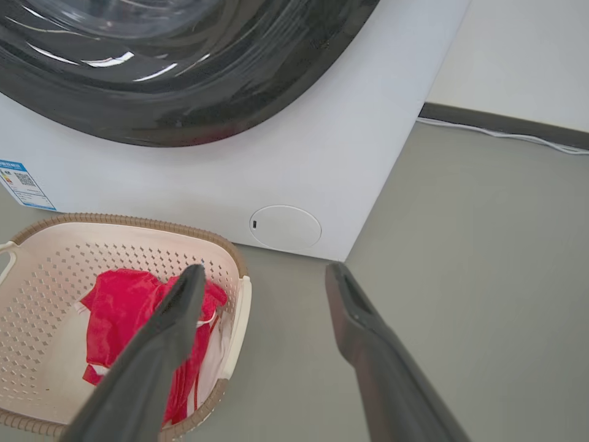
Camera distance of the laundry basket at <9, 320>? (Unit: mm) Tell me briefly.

The range from the camera to the laundry basket at <9, 320> is 324mm.

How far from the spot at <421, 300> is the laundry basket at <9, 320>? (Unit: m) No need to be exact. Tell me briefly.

The Euclidean distance from the laundry basket at <9, 320> to the spot at <421, 300> measures 0.62m.

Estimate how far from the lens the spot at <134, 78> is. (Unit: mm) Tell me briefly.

In camera coordinates, the spot at <134, 78> has a depth of 303mm.

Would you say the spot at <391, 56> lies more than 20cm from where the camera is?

Yes

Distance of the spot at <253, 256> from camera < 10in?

No

